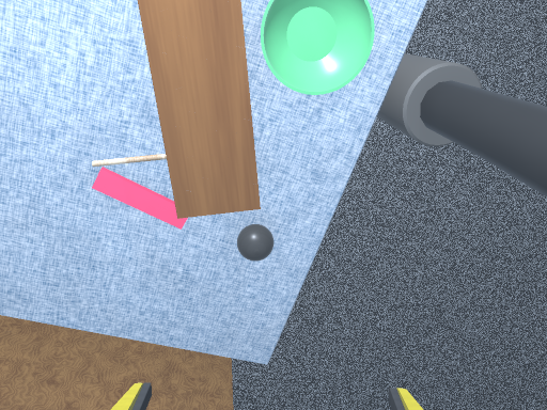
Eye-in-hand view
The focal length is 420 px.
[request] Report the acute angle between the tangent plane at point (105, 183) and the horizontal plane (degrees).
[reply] 0
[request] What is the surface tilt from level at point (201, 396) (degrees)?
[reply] 90
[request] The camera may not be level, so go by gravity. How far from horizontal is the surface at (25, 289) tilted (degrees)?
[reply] 0
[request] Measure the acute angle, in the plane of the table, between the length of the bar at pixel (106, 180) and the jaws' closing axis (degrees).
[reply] 31
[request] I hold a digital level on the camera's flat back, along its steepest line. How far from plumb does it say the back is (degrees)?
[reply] 65
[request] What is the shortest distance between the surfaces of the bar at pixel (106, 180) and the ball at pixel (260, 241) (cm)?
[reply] 6.0
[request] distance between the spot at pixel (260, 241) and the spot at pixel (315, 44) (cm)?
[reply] 21.5
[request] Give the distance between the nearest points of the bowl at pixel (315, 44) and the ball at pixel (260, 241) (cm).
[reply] 15.5
